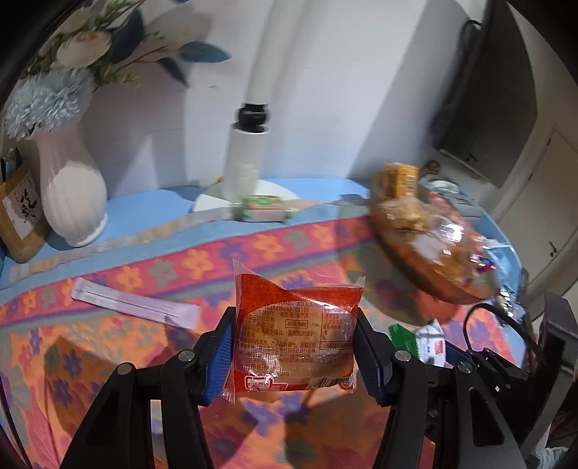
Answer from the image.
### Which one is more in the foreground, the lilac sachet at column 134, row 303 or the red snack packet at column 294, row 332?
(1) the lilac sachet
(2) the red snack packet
(2)

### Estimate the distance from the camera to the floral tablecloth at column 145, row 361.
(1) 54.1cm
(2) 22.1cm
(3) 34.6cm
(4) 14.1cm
(4)

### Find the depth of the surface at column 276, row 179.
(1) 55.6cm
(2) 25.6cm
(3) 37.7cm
(3)

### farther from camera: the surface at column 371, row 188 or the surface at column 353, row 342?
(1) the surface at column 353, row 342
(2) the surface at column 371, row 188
(2)

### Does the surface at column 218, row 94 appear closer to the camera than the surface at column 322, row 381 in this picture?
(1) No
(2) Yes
(1)

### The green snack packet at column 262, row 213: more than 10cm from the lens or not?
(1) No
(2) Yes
(2)

